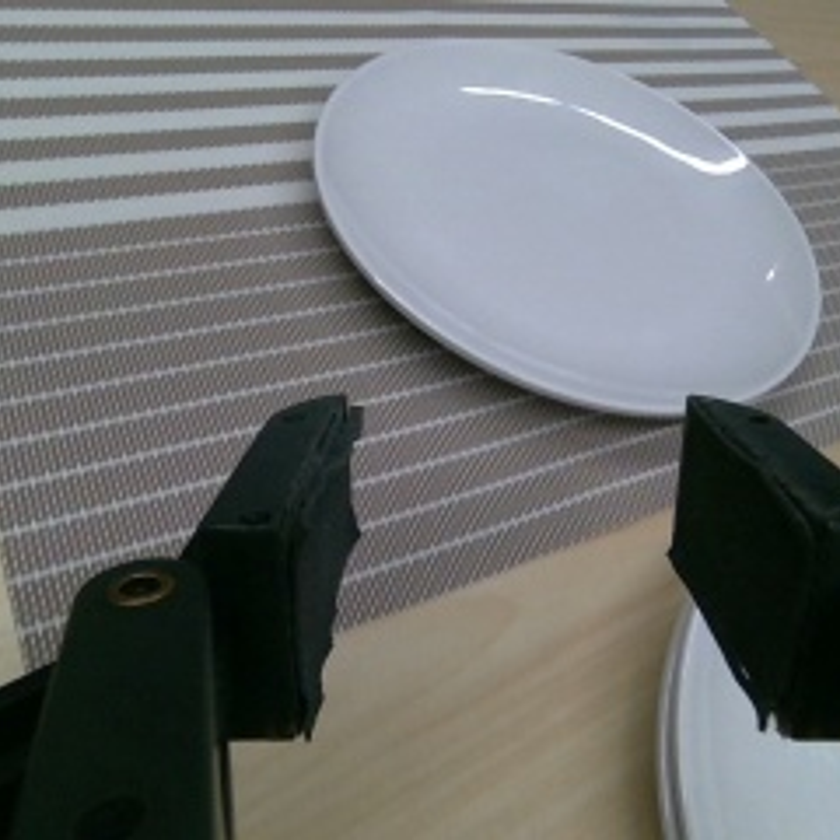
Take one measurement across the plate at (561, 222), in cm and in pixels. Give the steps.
Physical size ≈ 19.7 cm
Edge pixels: (327, 109), (806, 349)
Apparent size = √((806 − 327)² + (349 − 109)²) = 536 px
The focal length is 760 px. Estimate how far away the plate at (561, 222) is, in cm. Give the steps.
Depth = focal length × physical size / apparent size = 760 × 19.7 / 536 = 27.9 cm
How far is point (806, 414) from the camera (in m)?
0.28
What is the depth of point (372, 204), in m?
0.27
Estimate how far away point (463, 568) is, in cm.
21.0
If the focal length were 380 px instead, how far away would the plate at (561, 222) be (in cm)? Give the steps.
Depth = focal length × physical size / apparent size = 380 × 19.7 / 536 = 14.0 cm
